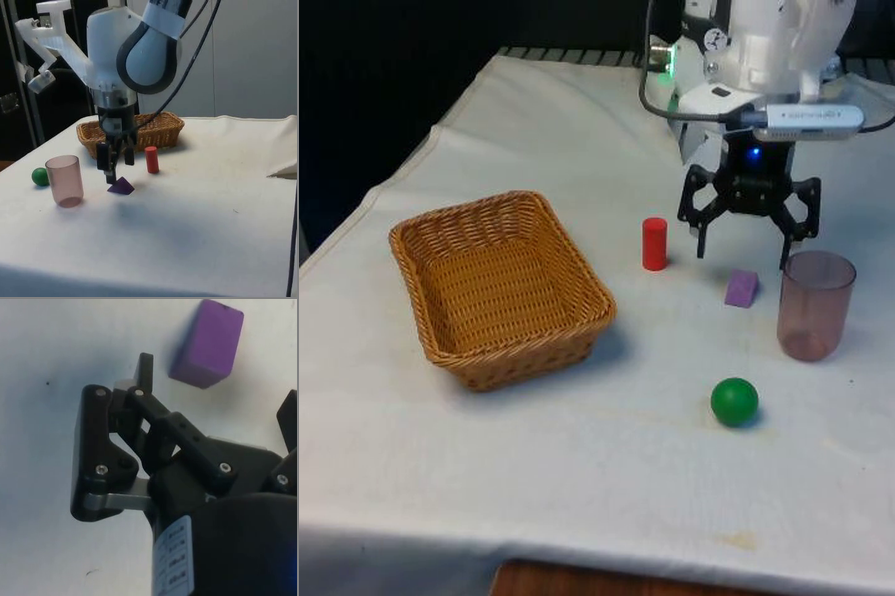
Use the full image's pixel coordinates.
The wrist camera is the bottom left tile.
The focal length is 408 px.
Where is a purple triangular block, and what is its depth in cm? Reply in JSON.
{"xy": [206, 342], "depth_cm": 24.5}
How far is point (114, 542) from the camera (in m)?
0.397
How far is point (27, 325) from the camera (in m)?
0.259
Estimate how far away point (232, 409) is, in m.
0.304
